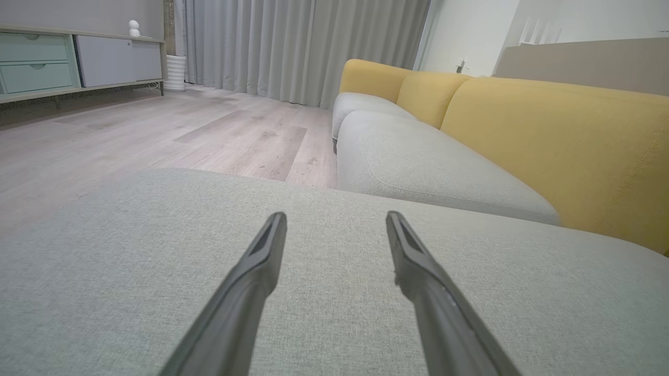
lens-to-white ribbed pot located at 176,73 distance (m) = 2.69
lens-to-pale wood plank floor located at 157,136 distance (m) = 1.53
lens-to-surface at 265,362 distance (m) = 0.17
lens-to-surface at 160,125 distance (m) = 1.70
